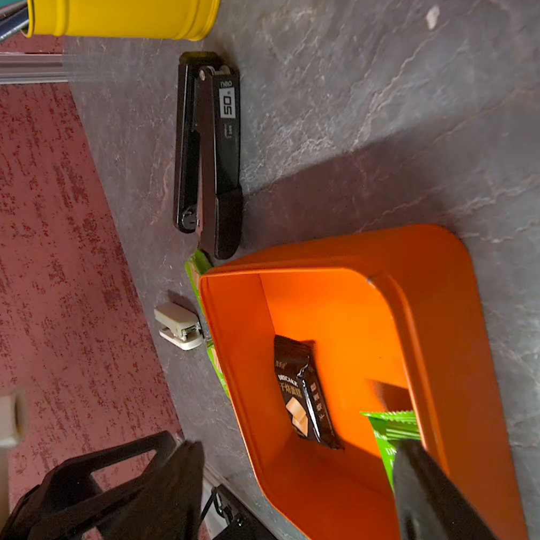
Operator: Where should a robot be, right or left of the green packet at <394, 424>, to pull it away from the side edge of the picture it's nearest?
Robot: left
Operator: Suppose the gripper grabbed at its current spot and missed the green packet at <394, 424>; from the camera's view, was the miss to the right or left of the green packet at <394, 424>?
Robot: left
